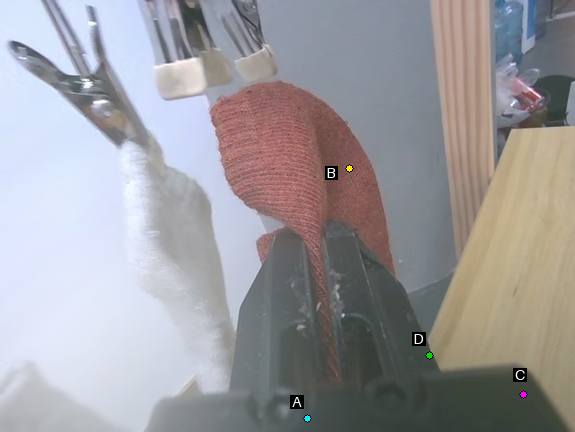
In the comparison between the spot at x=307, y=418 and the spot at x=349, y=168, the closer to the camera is the spot at x=307, y=418.
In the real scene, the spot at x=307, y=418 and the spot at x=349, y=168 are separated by 0.09 m, point to point.
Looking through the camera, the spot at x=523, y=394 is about 0.05 m away.
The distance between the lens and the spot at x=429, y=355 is 0.06 m.
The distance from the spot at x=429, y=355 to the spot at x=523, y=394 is 0.02 m.
